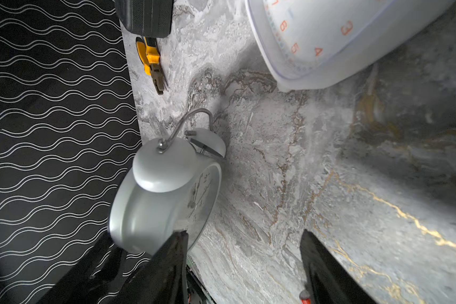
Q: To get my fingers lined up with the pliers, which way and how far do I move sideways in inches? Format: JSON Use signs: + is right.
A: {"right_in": -7.9}
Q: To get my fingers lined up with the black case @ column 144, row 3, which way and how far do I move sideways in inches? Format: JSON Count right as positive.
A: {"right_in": -5.5}
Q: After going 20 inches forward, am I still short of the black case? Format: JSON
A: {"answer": false}
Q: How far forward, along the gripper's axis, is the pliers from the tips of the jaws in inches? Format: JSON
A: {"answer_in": 13.2}
